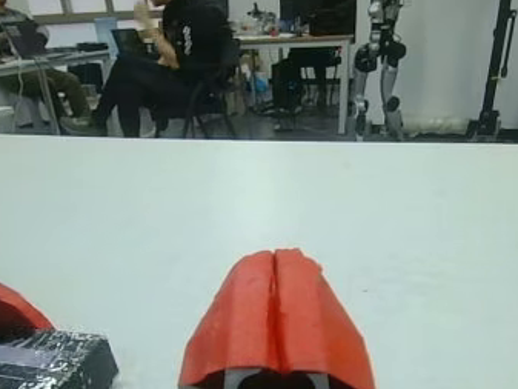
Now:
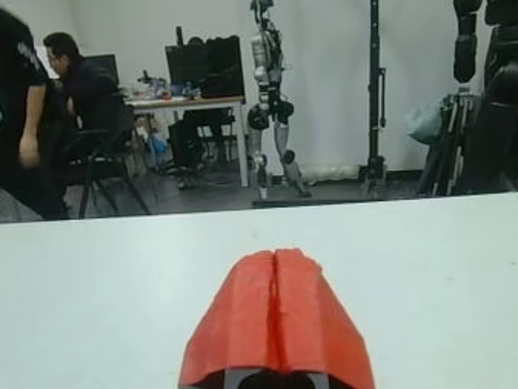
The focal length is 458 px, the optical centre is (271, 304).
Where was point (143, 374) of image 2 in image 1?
[219, 267]
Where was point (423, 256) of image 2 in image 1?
[512, 199]
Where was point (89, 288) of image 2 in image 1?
[181, 197]
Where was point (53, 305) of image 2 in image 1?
[148, 207]
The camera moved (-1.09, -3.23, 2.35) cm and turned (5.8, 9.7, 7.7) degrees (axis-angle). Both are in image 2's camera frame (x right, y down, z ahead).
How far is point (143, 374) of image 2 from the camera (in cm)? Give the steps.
In image 1: (219, 267)
Lens distortion: small
Corrected for the turn = (219, 267) rotated by (-5.8, -9.7, -7.7) degrees = (137, 326)
Shift in y = 326 - 374 = -48 px
Pixels from centre = 326 - 304 = 22 px
Depth = (focal length * move down - pixels from centre * move ahead) / shift = (458 * (-3.23) - 22 * 2.35) / (-48) = (-1479.34 - 51.7) / (-48) = -1531.04 / (-48) = 31.9 cm
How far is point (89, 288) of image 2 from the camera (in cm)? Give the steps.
In image 1: (181, 197)
Lens distortion: small
Corrected for the turn = (181, 197) rotated by (-5.8, -9.7, -7.7) degrees = (88, 259)
Shift in y = 259 - 288 = -29 px
Pixels from centre = 259 - 304 = -45 px
Depth = (focal length * move down - pixels from centre * move ahead) / shift = (458 * (-3.23) - (-45) * 2.35) / (-29) = (-1479.34 - (-105.75)) / (-29) = -1373.59 / (-29) = 47.4 cm
